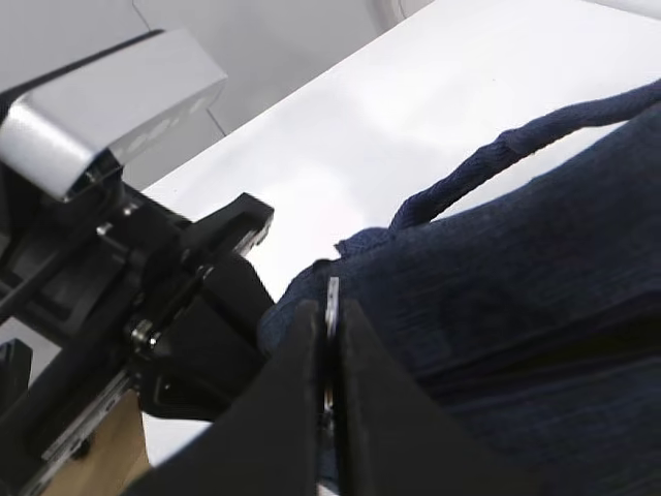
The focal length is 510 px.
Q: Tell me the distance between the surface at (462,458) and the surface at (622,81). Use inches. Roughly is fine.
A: 20 in.
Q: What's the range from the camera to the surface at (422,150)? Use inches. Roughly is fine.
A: 21 in.
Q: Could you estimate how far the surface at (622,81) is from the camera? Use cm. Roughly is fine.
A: 47 cm.
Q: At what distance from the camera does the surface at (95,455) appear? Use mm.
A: 1442 mm.
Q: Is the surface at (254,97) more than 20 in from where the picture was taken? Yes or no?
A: Yes.
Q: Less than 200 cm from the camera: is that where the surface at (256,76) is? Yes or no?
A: Yes.
